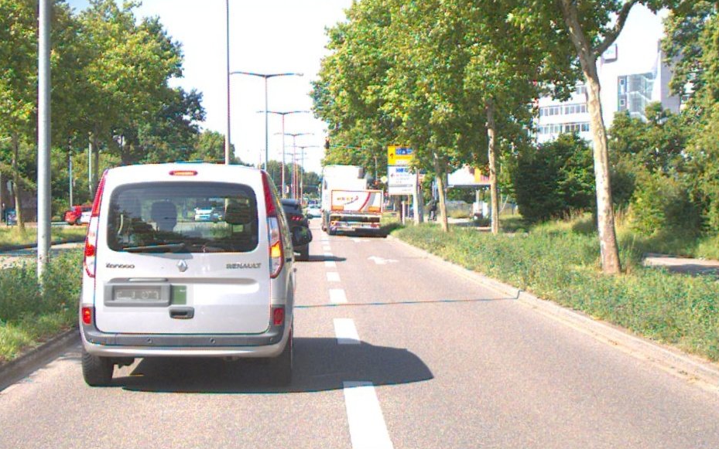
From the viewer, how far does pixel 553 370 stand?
11.5 m

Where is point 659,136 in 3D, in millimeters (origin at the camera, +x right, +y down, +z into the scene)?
(18520, -5189, 78504)

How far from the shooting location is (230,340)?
929 centimetres

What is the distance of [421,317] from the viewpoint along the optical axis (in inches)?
670

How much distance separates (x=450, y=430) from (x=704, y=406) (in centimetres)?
226

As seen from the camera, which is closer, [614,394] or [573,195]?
[614,394]

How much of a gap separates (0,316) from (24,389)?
2.78 metres

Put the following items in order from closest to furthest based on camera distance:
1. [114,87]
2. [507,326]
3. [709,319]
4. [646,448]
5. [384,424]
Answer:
[646,448] < [384,424] < [709,319] < [507,326] < [114,87]

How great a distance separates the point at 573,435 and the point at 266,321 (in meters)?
2.42

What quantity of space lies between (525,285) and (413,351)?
28.3 feet

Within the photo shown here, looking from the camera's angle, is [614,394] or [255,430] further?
[614,394]

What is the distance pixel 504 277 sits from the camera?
2367cm

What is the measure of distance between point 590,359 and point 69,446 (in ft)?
20.8

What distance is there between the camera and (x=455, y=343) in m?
13.8

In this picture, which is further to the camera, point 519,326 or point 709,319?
point 519,326

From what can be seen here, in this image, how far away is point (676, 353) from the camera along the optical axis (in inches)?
480

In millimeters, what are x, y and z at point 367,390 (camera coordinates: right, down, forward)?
(59, 1283, 10172)

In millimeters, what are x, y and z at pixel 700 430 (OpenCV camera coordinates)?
(2273, 1317, 8536)

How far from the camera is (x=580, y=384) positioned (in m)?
10.6

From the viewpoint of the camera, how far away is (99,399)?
31.1 feet

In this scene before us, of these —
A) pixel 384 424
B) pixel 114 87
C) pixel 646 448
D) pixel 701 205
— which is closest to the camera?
pixel 646 448

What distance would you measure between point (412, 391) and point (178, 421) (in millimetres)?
2218

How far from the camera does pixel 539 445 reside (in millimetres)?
8005
